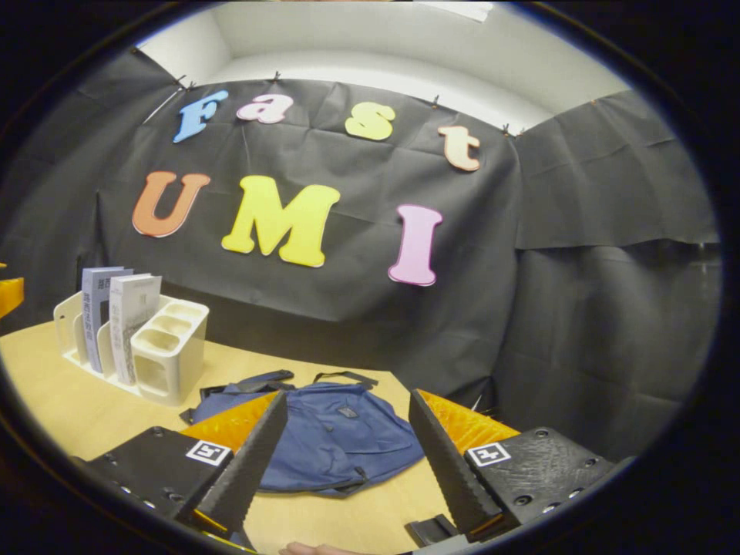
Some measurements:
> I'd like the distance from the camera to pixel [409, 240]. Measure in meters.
0.805m
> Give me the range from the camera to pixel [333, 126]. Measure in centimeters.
81.5cm
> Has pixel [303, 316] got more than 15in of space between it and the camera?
yes
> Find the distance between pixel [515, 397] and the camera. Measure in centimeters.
65.1cm
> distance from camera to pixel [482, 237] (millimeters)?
847mm
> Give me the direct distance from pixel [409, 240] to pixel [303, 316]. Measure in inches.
17.0in
